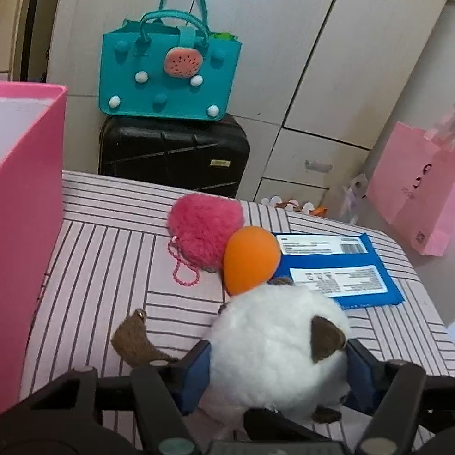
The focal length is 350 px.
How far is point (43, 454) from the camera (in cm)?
4.8
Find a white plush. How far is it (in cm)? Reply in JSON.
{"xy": [263, 364], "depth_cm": 14.0}
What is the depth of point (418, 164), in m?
0.834
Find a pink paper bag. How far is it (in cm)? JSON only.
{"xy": [422, 177], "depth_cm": 81.9}
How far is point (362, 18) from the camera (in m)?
0.776
